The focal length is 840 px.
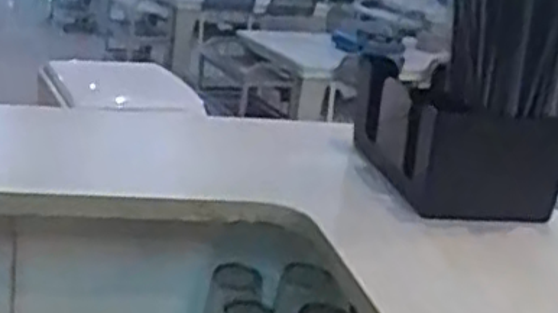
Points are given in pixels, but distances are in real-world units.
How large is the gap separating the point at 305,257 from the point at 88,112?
0.31 metres

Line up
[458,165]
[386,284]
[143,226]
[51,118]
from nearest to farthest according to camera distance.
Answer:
[386,284]
[458,165]
[143,226]
[51,118]

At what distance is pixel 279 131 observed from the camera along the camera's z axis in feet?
3.56

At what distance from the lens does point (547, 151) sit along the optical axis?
0.79m

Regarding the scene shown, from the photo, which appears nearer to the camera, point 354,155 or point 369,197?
point 369,197

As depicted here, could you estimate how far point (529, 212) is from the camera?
80.3 centimetres

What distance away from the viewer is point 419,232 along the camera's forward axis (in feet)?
2.57

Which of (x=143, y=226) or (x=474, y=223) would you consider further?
(x=143, y=226)

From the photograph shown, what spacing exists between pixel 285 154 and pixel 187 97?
42.2 centimetres

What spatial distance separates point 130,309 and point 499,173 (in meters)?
0.43

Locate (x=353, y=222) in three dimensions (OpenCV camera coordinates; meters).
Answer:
(0.070, 0.062, 0.796)

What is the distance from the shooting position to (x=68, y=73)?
1.73 metres

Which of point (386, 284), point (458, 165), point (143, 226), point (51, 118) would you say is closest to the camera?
point (386, 284)

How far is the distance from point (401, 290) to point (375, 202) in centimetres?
13.8

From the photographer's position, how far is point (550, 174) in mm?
797

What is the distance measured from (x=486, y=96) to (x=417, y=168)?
0.09 metres

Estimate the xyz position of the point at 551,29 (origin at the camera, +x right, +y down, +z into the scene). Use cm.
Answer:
(23.4, -10.9, 73.3)

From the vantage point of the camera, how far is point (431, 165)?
774 millimetres

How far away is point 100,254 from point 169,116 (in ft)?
0.84

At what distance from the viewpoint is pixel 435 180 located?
0.78 meters

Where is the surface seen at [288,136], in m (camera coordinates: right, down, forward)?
(0.012, -0.025, 1.091)

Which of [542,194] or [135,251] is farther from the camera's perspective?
[135,251]

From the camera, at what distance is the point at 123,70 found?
1.48 metres
